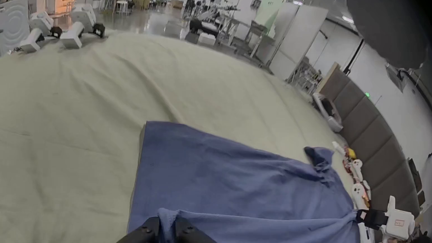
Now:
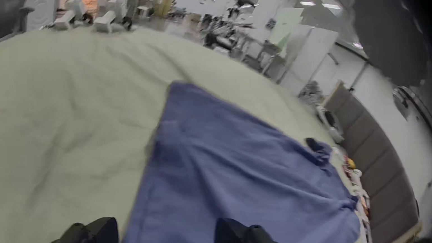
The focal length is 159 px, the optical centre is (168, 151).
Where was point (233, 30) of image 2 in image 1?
[218, 13]
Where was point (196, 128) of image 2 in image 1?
[175, 197]
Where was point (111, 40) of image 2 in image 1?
[79, 60]
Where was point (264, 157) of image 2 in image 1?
[255, 207]
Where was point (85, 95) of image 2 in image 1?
[50, 173]
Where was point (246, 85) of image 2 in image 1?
[237, 92]
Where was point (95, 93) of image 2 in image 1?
[60, 167]
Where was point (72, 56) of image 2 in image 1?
[34, 102]
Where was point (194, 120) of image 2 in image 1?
[172, 185]
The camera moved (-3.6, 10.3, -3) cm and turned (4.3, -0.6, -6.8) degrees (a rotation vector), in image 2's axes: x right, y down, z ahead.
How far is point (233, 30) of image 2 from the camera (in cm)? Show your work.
In image 1: (218, 13)
Lens distortion: too large to triangulate
Estimated depth ≈ 292.0 cm
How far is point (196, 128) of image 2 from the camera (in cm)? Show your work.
In image 1: (175, 197)
Lens distortion: small
Without the rotation = (175, 197) rotated by (-4.3, 0.6, 6.8) degrees = (171, 211)
Shift in y = 211 - 128 = 83 px
Pixels from centre = 211 - 151 = 60 px
Depth = (focal length · move down - pixels from centre · move ahead) / shift = (159 · 10.3 - 60 · (-3)) / 83 = (1637.7 - (-180)) / 83 = 1817.7 / 83 = 21.9 cm
